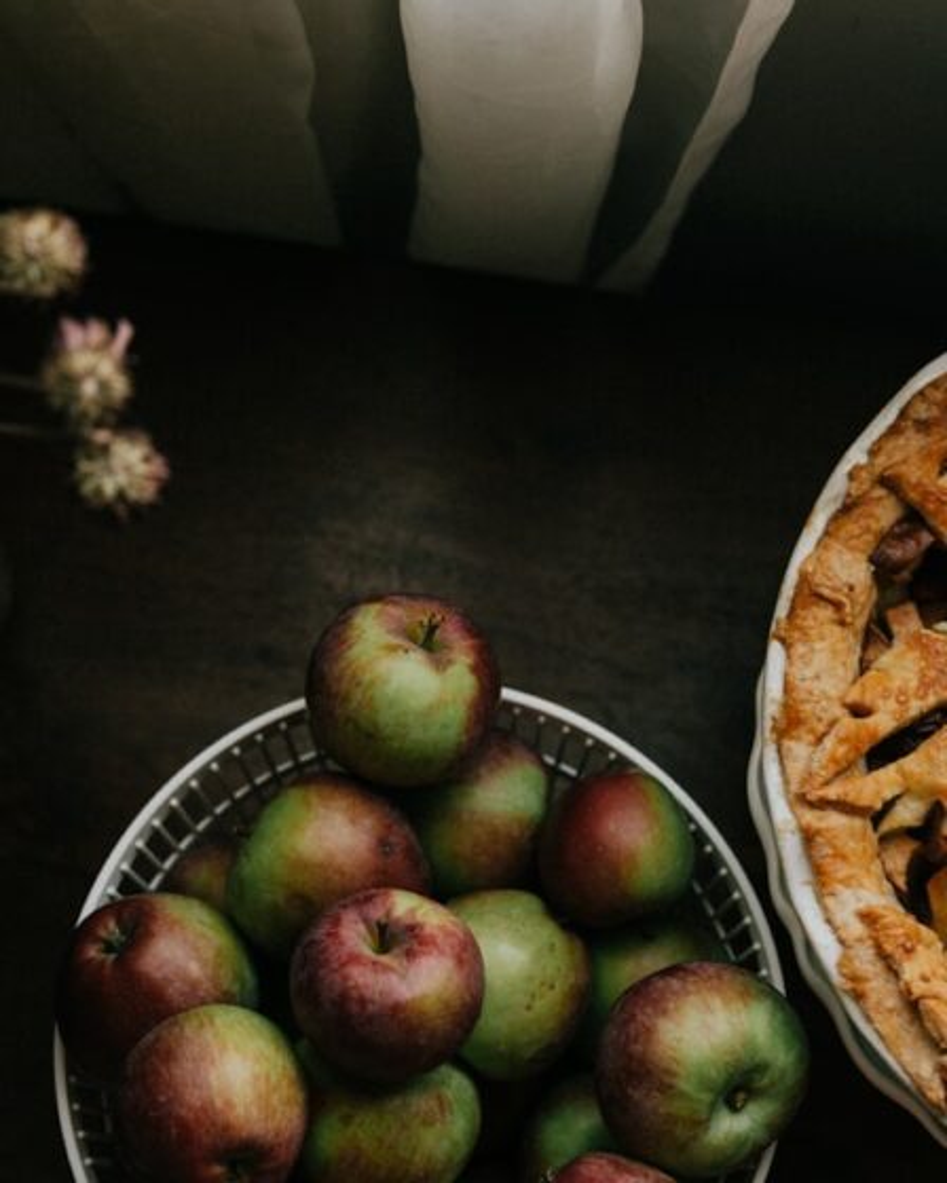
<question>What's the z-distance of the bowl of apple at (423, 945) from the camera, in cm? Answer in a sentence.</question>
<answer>From where the picture was taken, the bowl of apple at (423, 945) is about 90.2 centimeters away.</answer>
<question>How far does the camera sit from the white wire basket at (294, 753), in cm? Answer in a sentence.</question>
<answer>From the viewpoint of this photo, the white wire basket at (294, 753) is 106.9 centimeters away.</answer>
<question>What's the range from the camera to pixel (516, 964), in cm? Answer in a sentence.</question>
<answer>Looking through the camera, pixel (516, 964) is about 95.4 centimeters away.</answer>
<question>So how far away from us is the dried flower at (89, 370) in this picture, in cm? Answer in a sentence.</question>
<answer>The dried flower at (89, 370) appears at a camera distance of 87.4 centimeters.</answer>
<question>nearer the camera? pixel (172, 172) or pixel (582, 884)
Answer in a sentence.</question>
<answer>Of the two, pixel (172, 172) and pixel (582, 884), the one nearest the camera is pixel (582, 884).</answer>
